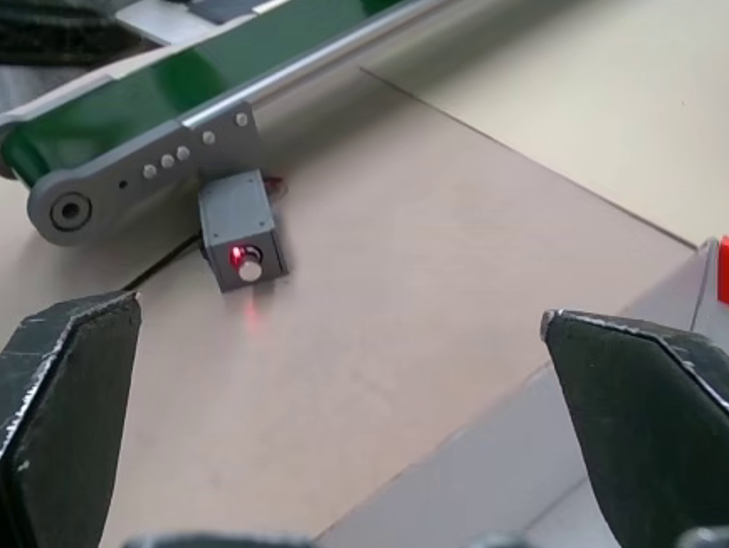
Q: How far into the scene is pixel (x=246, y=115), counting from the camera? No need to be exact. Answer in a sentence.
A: From the viewpoint of this photo, pixel (x=246, y=115) is 14 inches away.
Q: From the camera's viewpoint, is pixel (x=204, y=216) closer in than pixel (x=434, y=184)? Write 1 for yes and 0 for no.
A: 1
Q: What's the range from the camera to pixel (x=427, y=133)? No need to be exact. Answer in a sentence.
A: The z-distance from the camera to pixel (x=427, y=133) is 17 inches.
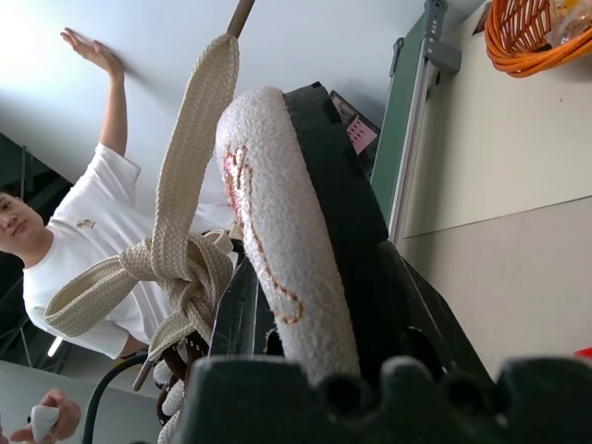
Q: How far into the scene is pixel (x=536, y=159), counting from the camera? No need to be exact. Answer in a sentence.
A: From the viewpoint of this photo, pixel (x=536, y=159) is 14 inches away.
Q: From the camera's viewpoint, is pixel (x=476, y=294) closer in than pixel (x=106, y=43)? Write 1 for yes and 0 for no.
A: 1
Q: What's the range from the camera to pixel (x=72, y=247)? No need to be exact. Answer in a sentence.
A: The z-distance from the camera to pixel (x=72, y=247) is 40 inches.
